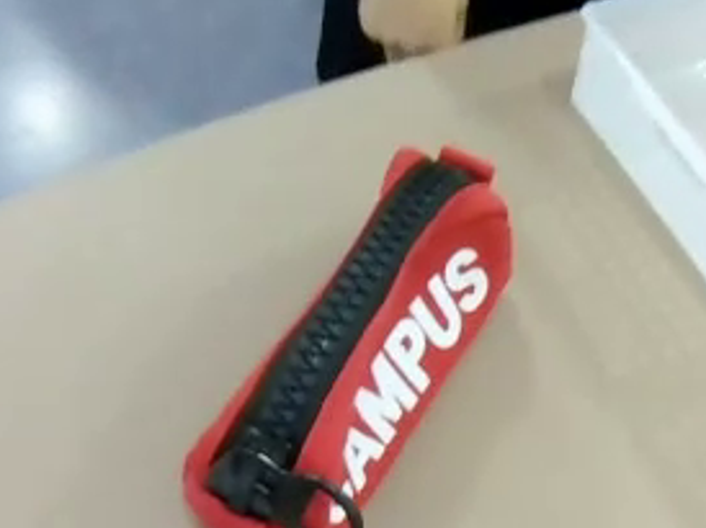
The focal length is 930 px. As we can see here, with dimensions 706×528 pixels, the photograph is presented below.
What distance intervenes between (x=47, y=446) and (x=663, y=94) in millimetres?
444

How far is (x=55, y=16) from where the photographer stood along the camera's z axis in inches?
74.30

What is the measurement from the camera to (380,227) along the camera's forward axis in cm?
40.2

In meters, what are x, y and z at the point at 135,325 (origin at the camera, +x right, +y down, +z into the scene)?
(-0.116, 0.031, 0.488)

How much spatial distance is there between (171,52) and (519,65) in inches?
53.37

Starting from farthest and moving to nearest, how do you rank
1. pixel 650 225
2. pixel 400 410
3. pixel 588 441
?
pixel 650 225 > pixel 588 441 > pixel 400 410

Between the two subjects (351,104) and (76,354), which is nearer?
(76,354)

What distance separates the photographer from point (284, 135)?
56.2cm

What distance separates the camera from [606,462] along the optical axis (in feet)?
1.527

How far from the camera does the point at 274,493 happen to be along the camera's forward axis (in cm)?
36.0

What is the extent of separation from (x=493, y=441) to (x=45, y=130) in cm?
146.3

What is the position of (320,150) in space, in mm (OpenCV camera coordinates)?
(-20, -68, 558)

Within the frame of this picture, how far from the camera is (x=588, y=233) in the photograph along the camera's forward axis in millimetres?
541

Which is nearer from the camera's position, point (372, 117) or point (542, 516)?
point (542, 516)

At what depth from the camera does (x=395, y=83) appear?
590mm

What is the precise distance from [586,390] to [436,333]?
94 mm

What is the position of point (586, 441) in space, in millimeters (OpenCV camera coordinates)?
(121, 92, 471)

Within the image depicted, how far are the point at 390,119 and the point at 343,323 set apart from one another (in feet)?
0.745

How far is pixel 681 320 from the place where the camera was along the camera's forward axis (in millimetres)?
514

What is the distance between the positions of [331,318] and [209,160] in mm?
203

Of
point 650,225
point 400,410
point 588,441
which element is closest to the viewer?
point 400,410

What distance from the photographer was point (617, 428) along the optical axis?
1.561ft
